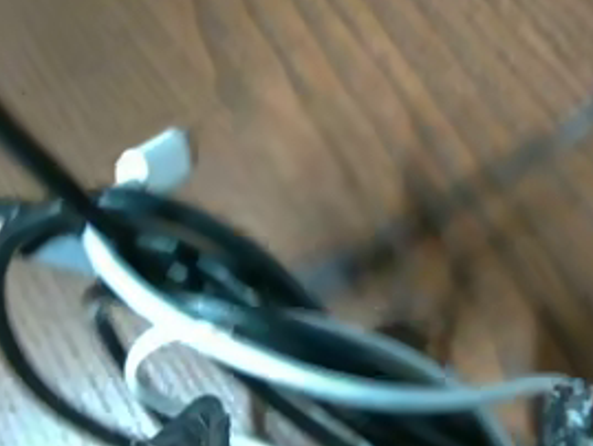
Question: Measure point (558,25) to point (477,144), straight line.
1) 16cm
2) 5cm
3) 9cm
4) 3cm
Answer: 2

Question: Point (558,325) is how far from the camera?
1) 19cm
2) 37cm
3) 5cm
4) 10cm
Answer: 1

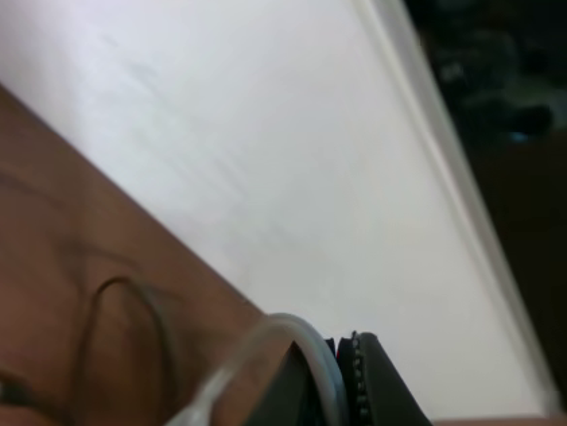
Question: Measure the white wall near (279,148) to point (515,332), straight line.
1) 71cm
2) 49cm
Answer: 2

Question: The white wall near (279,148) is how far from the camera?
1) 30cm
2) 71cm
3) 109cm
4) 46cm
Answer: 4

